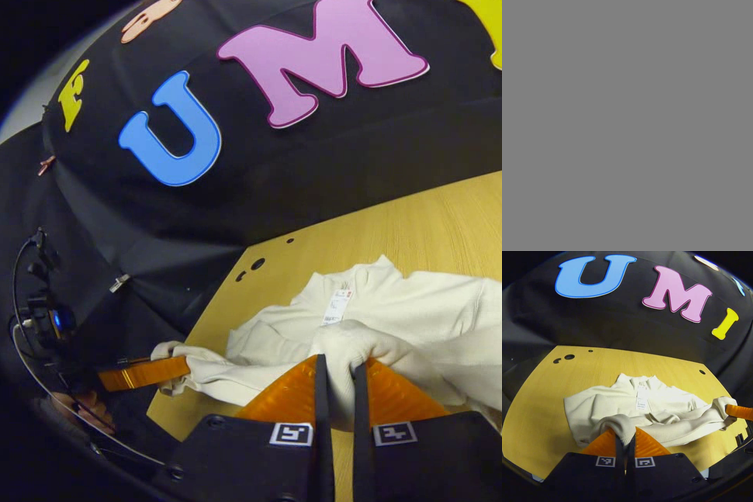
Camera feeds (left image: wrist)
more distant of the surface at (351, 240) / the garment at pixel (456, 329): surface at (351, 240)
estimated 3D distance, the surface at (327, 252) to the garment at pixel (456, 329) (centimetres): 37.4
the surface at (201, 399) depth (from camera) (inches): 16.2
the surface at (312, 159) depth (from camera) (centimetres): 46.3
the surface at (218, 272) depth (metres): 0.846
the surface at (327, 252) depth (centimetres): 56.1
